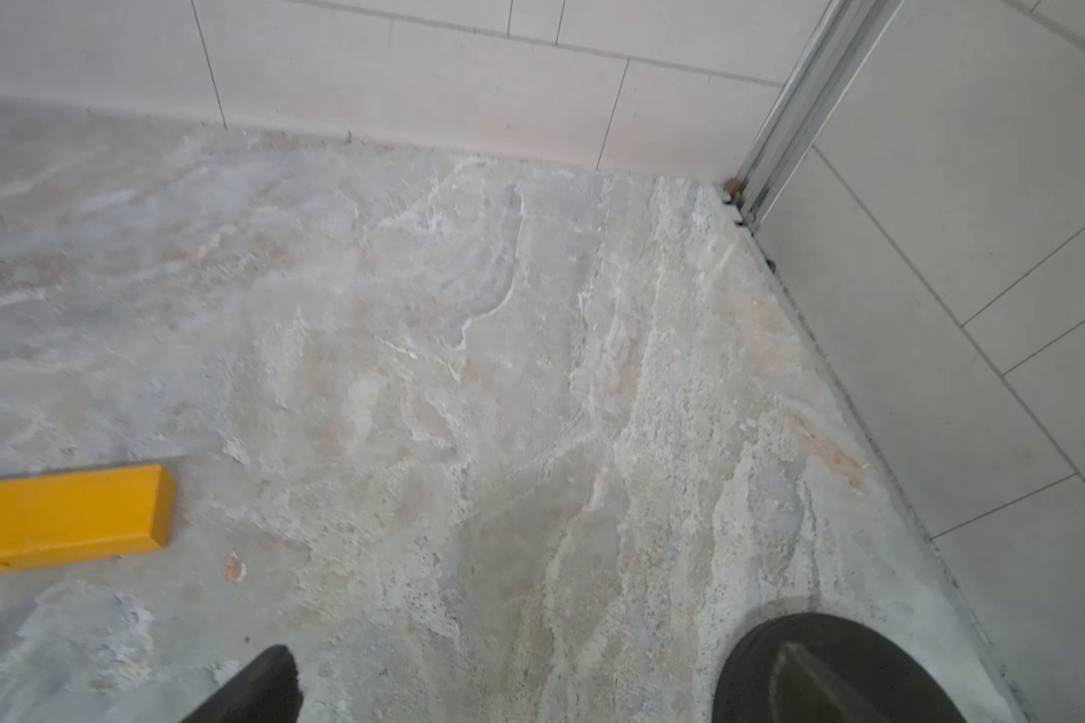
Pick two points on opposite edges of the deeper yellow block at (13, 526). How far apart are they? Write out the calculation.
Actual size ~ 3.3 cm
Edge pixels: (8, 480), (18, 569)
Apparent size = sqrt((18 - 8)**2 + (569 - 480)**2) = 90 px
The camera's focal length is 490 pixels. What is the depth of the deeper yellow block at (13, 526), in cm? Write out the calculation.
Distance from the camera = focal length * actual size / apparent size = 490 * 3.3 / 90 = 18.0 cm
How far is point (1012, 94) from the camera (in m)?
0.274
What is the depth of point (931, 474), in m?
0.307
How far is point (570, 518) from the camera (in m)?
0.240
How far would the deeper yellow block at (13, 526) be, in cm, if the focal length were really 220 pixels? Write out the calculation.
Distance from the camera = focal length * actual size / apparent size = 220 * 3.3 / 90 = 8.1 cm
